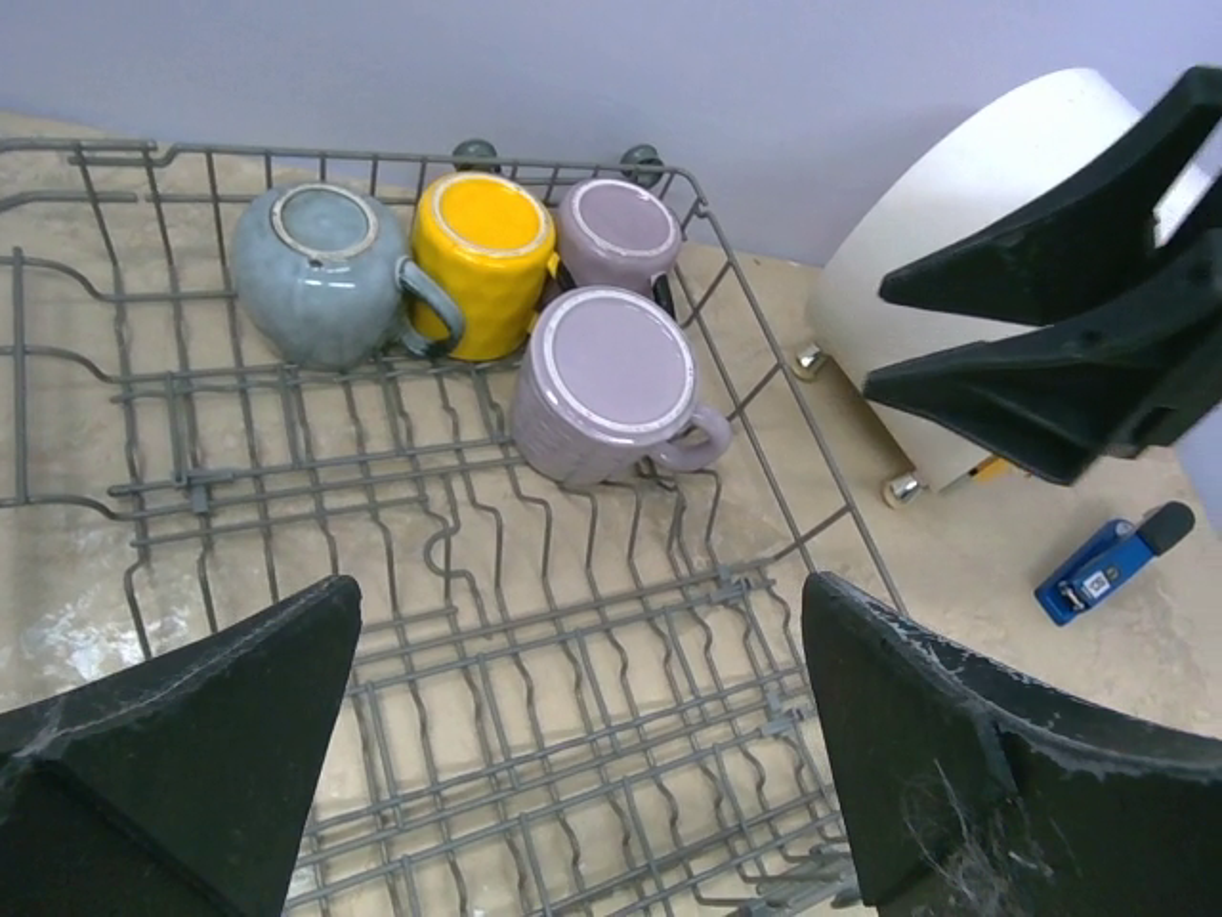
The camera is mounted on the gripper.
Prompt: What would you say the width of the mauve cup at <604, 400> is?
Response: 4.1 inches

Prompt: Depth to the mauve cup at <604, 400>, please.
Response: 16.0 inches

